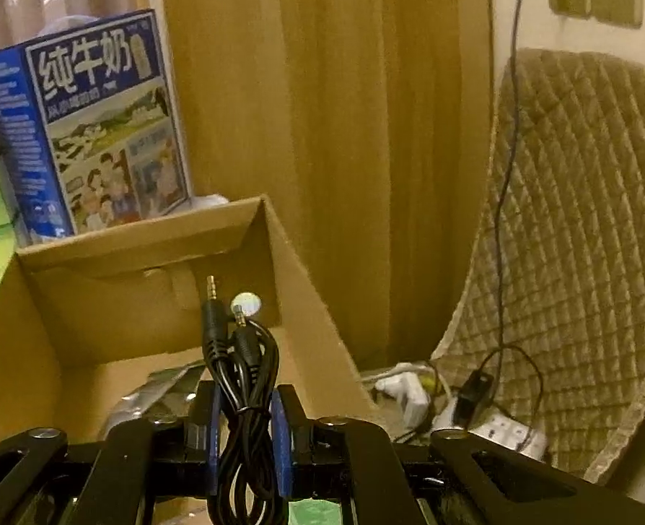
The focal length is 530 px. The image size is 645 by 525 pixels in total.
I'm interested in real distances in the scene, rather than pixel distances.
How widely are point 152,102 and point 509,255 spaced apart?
1.777 feet

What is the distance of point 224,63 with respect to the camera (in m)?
0.680

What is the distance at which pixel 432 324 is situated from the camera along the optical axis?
3.408 ft

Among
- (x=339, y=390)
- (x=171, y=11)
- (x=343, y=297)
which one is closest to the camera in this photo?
(x=339, y=390)

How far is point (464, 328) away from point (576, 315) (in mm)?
263

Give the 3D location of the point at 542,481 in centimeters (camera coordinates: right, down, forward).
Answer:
(3.5, 3.3, 7.4)

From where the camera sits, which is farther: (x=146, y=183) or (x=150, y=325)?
(x=146, y=183)

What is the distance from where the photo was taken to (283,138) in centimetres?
75.8

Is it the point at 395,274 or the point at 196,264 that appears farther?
the point at 395,274

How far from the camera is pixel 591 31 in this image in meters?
0.595

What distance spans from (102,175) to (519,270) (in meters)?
0.577

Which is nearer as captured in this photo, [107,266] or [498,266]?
[107,266]

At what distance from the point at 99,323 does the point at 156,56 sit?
38.4 centimetres

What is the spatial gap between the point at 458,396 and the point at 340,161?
37.9 cm

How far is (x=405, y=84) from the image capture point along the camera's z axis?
30.96 inches

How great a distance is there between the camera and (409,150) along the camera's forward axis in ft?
2.765

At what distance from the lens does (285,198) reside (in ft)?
2.632

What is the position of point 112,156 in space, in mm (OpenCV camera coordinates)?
(-247, -128, 602)

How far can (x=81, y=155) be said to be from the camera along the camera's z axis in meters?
0.557

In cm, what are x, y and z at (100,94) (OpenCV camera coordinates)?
(-25.1, -19.5, 56.6)

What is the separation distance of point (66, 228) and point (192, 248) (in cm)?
23.3

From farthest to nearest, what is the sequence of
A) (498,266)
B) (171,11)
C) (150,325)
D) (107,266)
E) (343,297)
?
(343,297), (498,266), (171,11), (150,325), (107,266)

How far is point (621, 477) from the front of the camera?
0.672 metres
